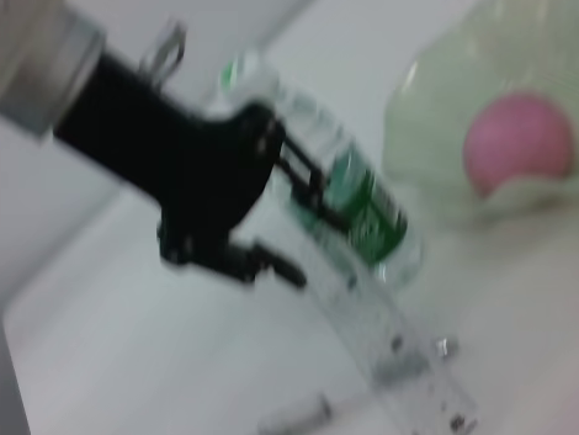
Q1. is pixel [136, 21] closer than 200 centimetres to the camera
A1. yes

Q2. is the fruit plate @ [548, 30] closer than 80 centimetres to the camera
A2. yes

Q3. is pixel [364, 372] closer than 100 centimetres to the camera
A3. yes

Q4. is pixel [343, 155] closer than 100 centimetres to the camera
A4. yes

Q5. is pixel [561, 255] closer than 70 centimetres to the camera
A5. yes

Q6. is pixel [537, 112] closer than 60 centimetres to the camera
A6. yes

